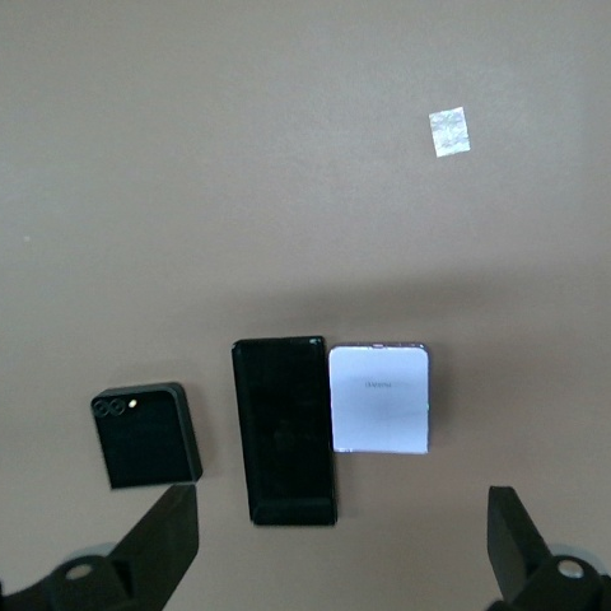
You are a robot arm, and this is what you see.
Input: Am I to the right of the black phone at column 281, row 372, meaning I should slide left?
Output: yes
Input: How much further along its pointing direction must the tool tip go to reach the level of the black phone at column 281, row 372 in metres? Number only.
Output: 0.214
